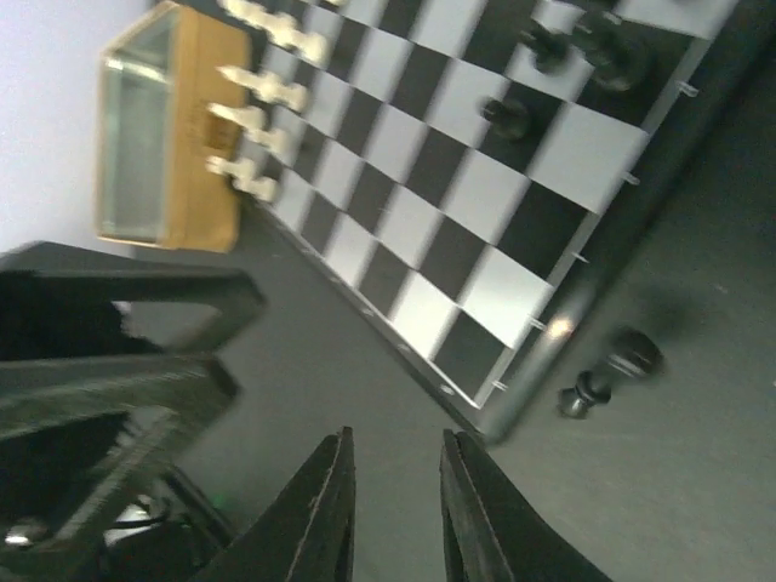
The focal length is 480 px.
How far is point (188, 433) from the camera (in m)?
0.116
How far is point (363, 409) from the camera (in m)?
0.283
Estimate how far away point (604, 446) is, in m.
0.186
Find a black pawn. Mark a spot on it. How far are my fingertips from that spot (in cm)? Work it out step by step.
Where the fingertips would meet: at (396, 457), depth ≈ 9.6 cm
Black pawn: at (548, 45), depth ≈ 17.4 cm
Ahead = object depth − fingertip depth = 17.4 − 9.6 = 7.8 cm
Right of the fingertips ≈ 5.9 cm
Down from the fingertips ≈ -12.5 cm
Straight-line distance = √(ahead² + right² + down²) = √(7.8² + 5.9² + (-12.5)²) = 15.9 cm
